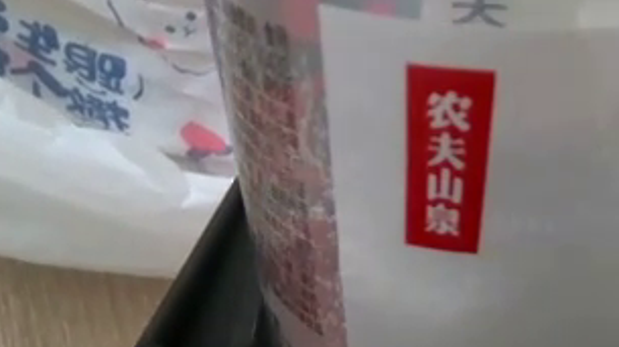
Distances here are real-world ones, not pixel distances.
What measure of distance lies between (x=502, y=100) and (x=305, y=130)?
0.76 inches

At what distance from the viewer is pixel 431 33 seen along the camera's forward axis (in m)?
0.05

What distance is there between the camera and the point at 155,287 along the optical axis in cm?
30.2

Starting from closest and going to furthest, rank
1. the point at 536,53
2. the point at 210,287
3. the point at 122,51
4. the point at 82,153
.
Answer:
the point at 536,53 < the point at 210,287 < the point at 82,153 < the point at 122,51

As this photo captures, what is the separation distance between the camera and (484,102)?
0.05 meters

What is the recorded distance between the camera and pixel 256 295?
0.09m

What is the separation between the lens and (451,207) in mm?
61

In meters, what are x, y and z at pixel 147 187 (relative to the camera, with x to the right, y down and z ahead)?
(-0.051, 0.005, 0.222)

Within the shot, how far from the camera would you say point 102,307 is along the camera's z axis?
277 mm

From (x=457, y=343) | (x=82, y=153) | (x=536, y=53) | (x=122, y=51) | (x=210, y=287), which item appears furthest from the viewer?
(x=122, y=51)

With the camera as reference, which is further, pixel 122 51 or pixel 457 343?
pixel 122 51

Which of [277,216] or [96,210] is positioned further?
[96,210]

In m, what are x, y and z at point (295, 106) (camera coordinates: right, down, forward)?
(-0.001, -0.006, 0.063)

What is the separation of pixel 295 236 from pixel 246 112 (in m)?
0.01

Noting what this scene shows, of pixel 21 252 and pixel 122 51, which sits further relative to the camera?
pixel 122 51

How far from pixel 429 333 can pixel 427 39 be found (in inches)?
1.35

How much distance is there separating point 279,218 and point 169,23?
0.34m

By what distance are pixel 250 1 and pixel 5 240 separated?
195 mm

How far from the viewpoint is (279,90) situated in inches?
2.50

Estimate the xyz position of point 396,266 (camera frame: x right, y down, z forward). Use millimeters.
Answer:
(9, 10, 67)

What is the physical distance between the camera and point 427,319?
2.76 inches

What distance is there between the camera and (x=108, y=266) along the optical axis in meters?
0.25
